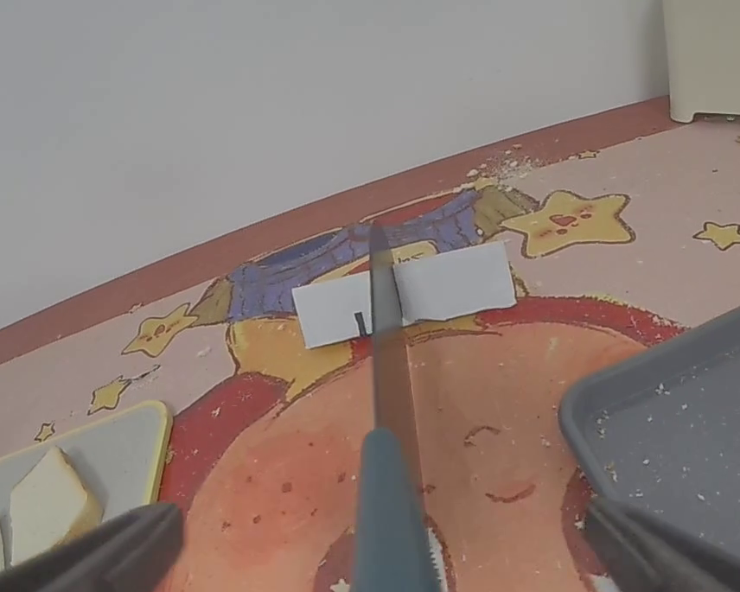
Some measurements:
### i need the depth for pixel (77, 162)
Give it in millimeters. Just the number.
443

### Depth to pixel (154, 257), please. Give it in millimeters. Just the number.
479

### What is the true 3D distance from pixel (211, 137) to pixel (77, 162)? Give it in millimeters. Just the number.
170

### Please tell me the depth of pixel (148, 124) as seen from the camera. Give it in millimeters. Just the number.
428

